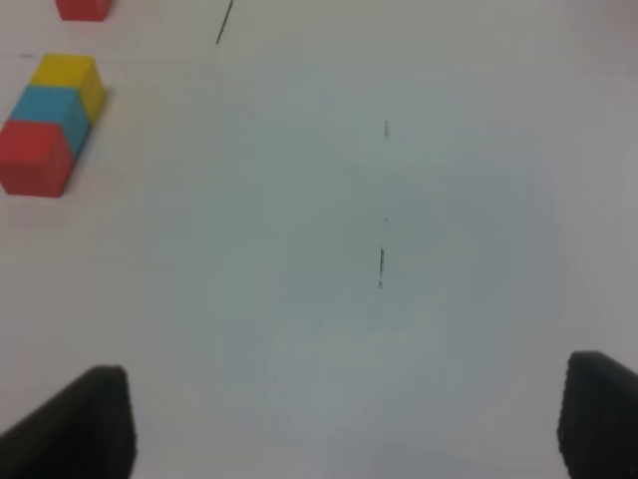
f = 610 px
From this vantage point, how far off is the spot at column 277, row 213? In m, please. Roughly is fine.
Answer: Looks like 0.46 meters.
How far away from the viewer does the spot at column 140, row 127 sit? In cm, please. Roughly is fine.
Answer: Looks like 51 centimeters.
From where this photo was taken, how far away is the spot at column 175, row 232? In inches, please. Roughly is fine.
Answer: The camera is 18 inches from the spot at column 175, row 232.
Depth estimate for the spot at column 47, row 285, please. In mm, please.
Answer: About 416 millimeters.
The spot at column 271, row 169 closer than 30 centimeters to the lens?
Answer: No.
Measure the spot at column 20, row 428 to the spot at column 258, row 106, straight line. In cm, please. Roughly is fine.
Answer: I'd say 46 centimeters.
